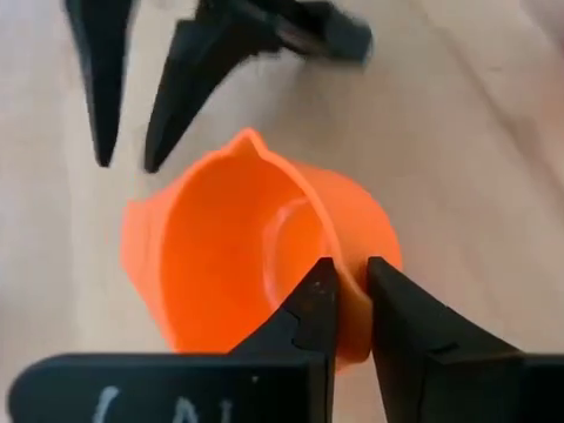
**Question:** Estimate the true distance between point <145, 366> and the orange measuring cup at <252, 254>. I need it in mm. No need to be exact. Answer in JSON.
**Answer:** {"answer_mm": 116}

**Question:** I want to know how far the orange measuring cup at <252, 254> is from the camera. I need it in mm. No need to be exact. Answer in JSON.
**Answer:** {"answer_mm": 152}

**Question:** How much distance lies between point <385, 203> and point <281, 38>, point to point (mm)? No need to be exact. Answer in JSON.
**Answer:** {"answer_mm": 88}

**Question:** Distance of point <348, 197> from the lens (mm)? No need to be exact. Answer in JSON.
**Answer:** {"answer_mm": 119}

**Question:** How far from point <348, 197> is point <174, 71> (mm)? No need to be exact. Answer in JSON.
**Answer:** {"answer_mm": 92}

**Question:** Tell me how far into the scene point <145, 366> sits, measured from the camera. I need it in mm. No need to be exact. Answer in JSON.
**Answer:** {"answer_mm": 36}

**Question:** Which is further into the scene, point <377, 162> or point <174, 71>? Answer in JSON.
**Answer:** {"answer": "point <377, 162>"}

